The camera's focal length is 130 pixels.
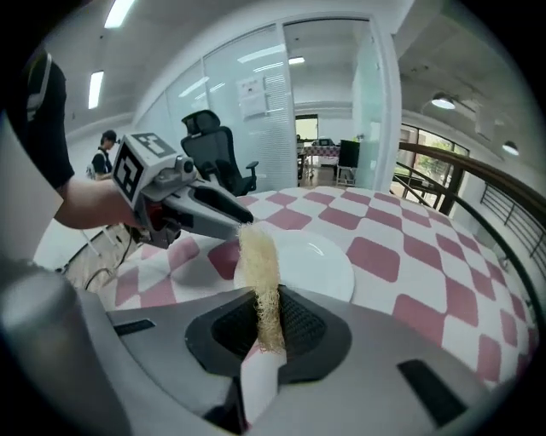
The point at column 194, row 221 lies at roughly 134 mm from the camera.
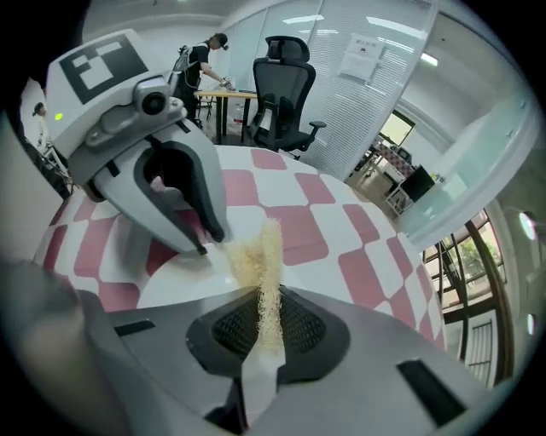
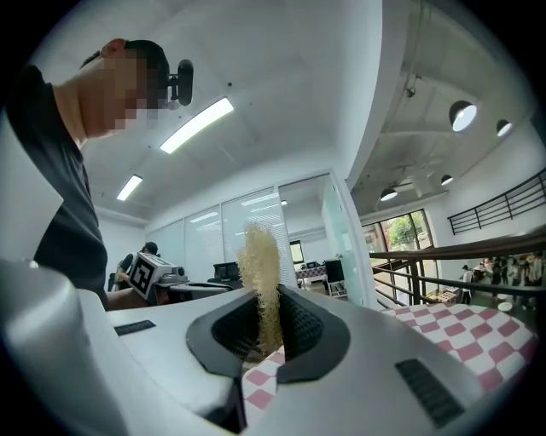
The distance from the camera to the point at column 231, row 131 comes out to 1934 mm.
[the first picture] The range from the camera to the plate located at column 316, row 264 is 168 mm.
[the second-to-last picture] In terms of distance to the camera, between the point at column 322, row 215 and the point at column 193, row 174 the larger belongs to the point at column 322, row 215.
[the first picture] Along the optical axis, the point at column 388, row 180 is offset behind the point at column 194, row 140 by 205 mm.
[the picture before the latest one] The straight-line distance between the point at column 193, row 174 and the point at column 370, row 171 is 3343 mm.
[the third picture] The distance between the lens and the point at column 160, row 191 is 2781 mm.
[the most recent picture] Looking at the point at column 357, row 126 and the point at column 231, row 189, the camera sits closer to the point at column 357, row 126.
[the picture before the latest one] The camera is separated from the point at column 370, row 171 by 2360 mm.
